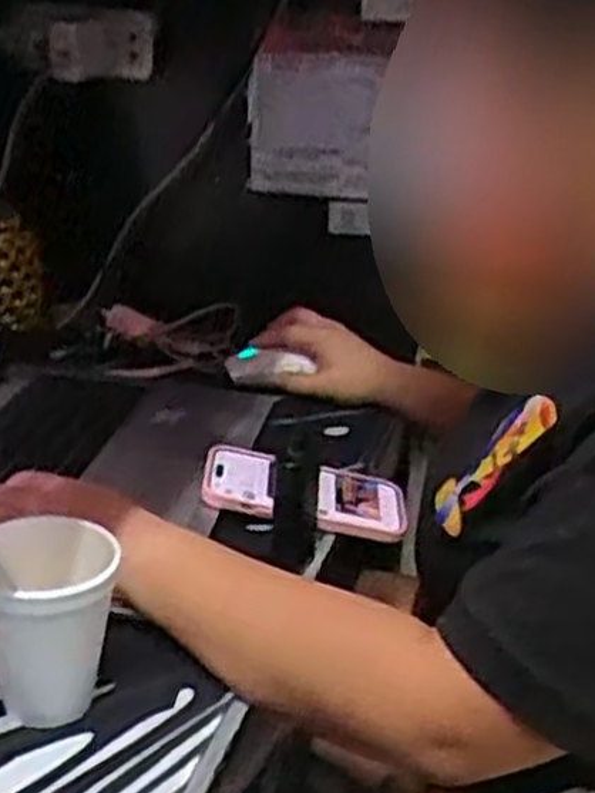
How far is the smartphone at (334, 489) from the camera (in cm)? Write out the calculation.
Edges: (202, 474), (407, 516)
Actual span across the line of sight: about 15.4 cm
Span in pixels = sqrt((407 - 202)^2 + (516 - 474)^2) = 209 px
Focal length: about 1050 px
Distance = focal length * actual span / span in pixels = 1050 * 15.4 / 209 = 77.4 cm
